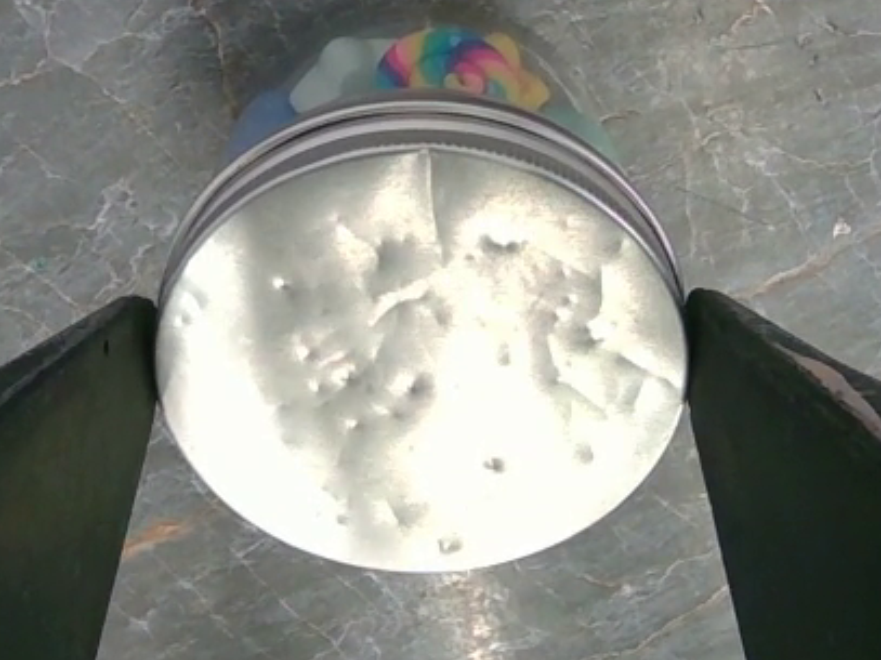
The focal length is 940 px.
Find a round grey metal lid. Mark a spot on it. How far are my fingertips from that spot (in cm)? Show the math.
Where the fingertips would meet: at (418, 313), depth ≈ 14.9 cm
Round grey metal lid: at (418, 375), depth ≈ 13.6 cm
Ahead = object depth - fingertip depth = 13.6 - 14.9 = -1.3 cm
Right of the fingertips ≈ 0.0 cm
Down from the fingertips ≈ 0.8 cm
Distance = √(ahead² + right² + down²) = √((-1.3)² + 0.0² + 0.8²) = 1.5 cm
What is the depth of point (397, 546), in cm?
14.9
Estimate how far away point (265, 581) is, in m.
0.255
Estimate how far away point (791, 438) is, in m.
0.104
